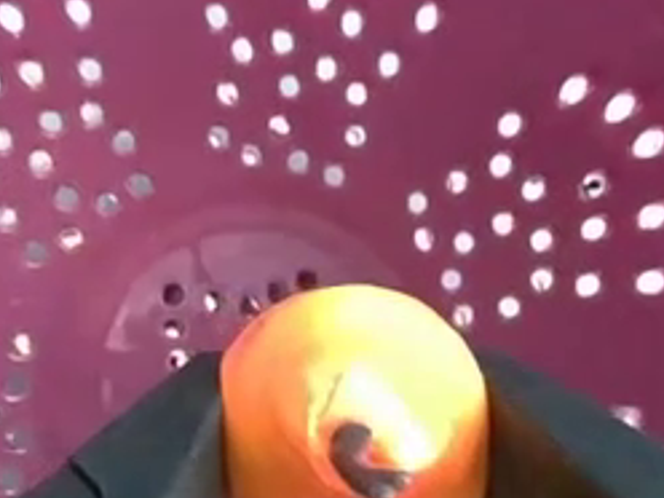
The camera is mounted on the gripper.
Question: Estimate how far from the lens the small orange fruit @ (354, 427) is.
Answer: 8.3cm.

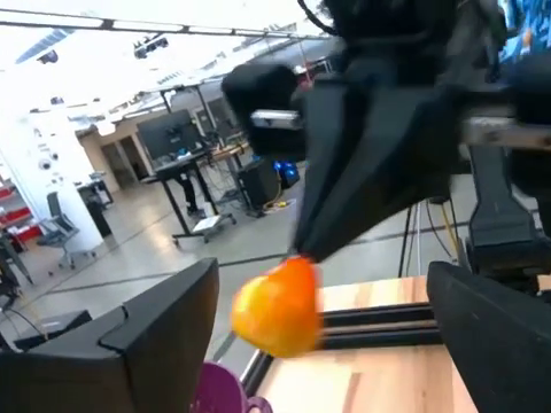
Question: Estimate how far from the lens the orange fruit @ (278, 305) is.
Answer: 12.3cm.

